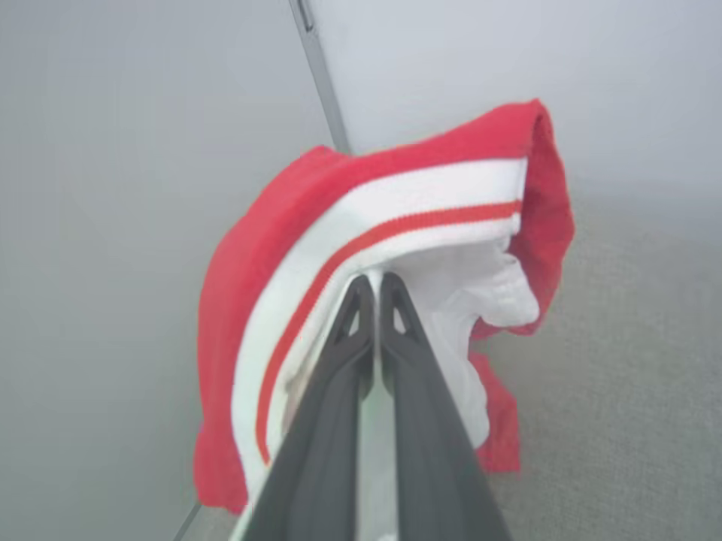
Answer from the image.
point (717, 456) z distance from camera (mm): 192
point (717, 456)–the grey vertical strip at (318, 76) distance (mm): 524
camera depth of the grey vertical strip at (318, 76) (mm): 472
measured depth of point (593, 237) (mm): 308
